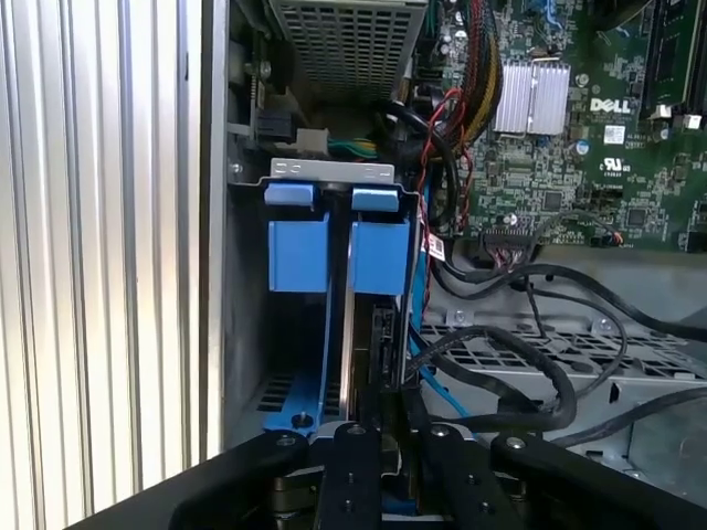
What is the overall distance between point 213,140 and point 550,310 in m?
0.262

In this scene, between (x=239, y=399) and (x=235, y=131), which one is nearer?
(x=235, y=131)

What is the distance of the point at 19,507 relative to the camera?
340mm

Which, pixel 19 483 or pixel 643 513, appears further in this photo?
pixel 19 483

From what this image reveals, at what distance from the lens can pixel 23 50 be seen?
0.295m

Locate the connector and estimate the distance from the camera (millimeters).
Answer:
(381, 342), 172 millimeters

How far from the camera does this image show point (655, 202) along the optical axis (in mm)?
292

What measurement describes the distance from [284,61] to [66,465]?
13.57 inches

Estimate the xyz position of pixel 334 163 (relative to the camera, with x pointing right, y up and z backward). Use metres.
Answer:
(-0.007, 0.038, -0.157)

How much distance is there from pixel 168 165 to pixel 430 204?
7.37 inches

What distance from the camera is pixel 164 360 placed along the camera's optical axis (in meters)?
0.326

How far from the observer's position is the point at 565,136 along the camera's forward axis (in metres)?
0.285

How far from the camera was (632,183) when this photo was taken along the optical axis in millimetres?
290

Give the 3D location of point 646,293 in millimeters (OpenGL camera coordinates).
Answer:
(212, -16, -313)

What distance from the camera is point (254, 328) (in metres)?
0.213

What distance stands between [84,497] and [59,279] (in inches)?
6.81

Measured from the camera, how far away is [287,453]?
97 millimetres

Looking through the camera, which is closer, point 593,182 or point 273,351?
point 273,351
